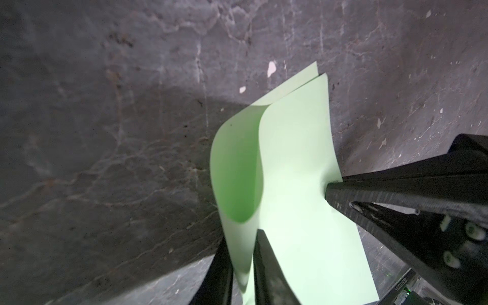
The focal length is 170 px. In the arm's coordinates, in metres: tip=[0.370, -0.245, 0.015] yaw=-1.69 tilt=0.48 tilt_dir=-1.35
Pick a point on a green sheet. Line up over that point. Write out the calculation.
Green sheet: at (273, 162)
Going straight down, the gripper lands at: (241, 243)
Offset right in the image ≈ 0.020 m
Offset up in the image ≈ 0.040 m
Image right, in the arm's axes = (cos(yaw), sin(yaw)) = (cos(-1.69), sin(-1.69)) = (-0.119, -0.993)
Image up, in the arm's axes = (-sin(yaw), cos(yaw)) = (0.993, -0.119)
Move = offset right × image right + offset up × image up = 0.020 × (-0.119, -0.993) + 0.040 × (0.993, -0.119) = (0.037, -0.025) m
New position = tip + move = (0.370, -0.245) + (0.037, -0.025) = (0.407, -0.270) m
Distance to move = √(0.037² + (-0.025)²) = 0.045 m
Lined up already (within 0.02 m)? 0.045 ≥ 0.02, so no
